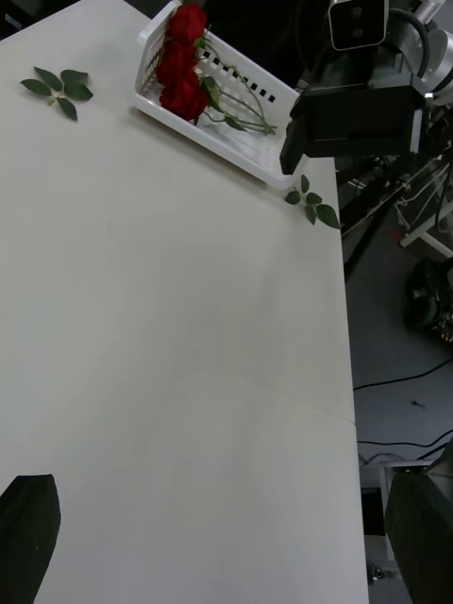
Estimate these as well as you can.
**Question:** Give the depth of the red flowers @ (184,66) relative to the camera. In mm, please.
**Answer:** 718 mm.

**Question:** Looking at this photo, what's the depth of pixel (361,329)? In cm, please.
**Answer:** 203 cm.

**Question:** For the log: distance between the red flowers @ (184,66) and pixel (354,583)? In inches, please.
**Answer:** 34 in.

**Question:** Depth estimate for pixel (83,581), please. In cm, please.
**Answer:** 30 cm.

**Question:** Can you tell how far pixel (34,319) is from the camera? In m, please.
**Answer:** 0.39 m.

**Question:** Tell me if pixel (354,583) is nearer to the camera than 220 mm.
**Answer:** No.

